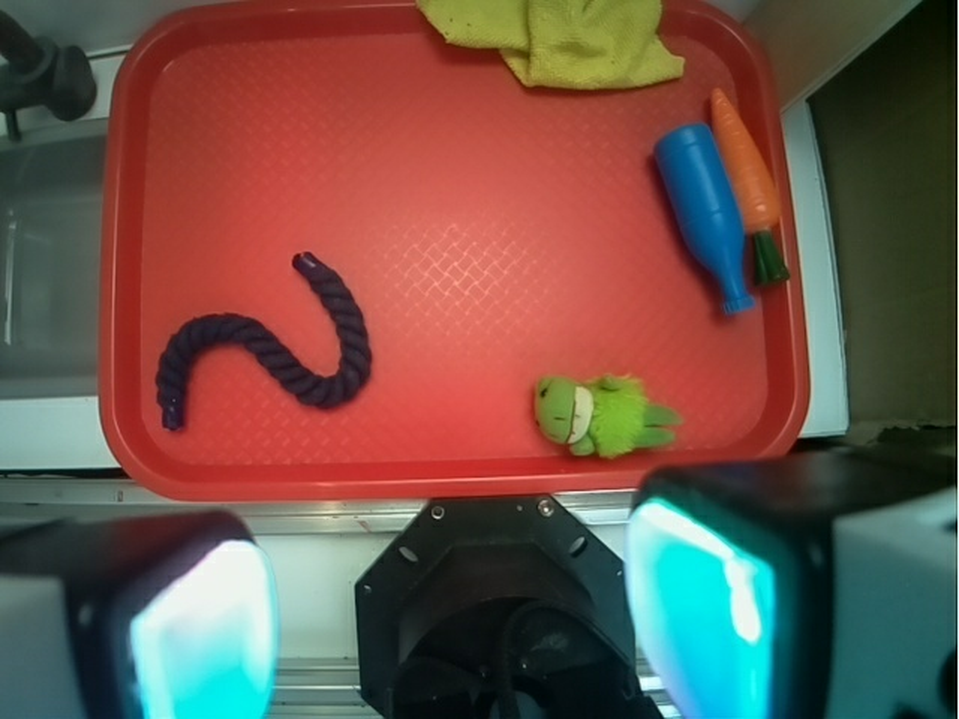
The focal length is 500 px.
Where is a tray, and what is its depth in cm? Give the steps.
Position in the image: (450, 195)
Edge pixels: (102, 252), (795, 242)
Size in the image = √((795 - 102)² + (252 - 242)²) = 693 px
Actual size ≈ 40.3 cm
Distance = focal length · actual size / size in the image = 500 · 40.3 / 693 = 29.1 cm
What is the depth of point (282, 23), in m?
0.290
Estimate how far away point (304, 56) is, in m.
0.297
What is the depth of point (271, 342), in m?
0.279
